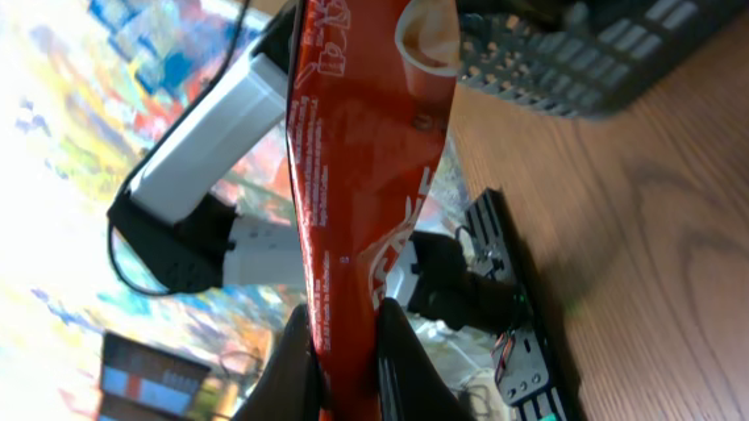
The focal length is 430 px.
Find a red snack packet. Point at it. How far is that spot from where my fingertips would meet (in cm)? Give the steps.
Where the fingertips would meet: at (337, 339), depth ≈ 9.5 cm
Red snack packet: at (373, 78), depth ≈ 8.3 cm
Forward = object depth - fingertip depth = 8.3 - 9.5 = -1.2 cm
Right of the fingertips ≈ 0.7 cm
Down from the fingertips ≈ -5.5 cm
Straight-line distance = √(forward² + right² + down²) = √((-1.2)² + 0.7² + (-5.5)²) = 5.7 cm
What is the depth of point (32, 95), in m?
1.023
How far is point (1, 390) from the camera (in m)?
2.203
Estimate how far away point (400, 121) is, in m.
0.084
